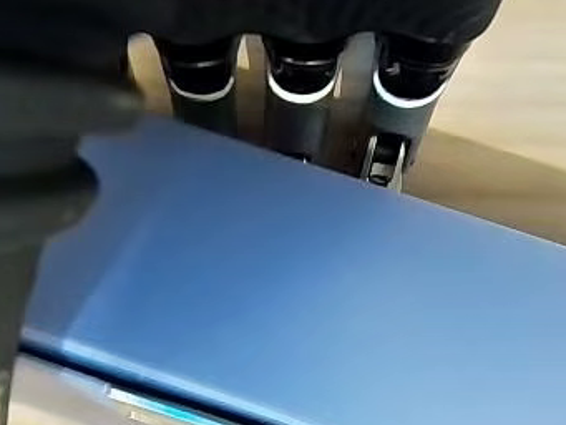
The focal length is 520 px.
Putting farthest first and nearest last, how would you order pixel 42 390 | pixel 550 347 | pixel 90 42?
pixel 550 347, pixel 42 390, pixel 90 42

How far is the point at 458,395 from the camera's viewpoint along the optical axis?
0.089m

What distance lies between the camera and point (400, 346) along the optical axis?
91 millimetres

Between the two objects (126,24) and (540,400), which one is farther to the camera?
(540,400)

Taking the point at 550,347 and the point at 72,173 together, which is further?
the point at 550,347

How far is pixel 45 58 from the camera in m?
0.044

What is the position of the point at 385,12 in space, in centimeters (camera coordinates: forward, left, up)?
(9.9, -1.6, 3.3)

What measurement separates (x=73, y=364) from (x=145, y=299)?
0.050 ft

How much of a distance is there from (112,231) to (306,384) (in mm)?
41

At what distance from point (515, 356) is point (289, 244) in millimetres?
43

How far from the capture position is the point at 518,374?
0.312 feet

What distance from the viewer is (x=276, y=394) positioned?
8.2 cm

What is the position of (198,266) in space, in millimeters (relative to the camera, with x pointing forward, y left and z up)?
(89, 15, -9)

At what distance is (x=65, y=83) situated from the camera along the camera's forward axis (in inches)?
1.77

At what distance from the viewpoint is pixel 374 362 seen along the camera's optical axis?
88mm

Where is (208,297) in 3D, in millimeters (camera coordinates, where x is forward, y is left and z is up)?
(86, 12, -14)

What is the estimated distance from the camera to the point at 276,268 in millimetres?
96

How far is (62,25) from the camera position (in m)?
0.044

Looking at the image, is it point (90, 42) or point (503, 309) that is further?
point (503, 309)

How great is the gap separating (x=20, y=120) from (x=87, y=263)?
1.69 inches

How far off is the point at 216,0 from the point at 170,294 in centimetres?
4.3

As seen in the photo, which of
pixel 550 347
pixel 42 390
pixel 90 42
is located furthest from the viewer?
pixel 550 347
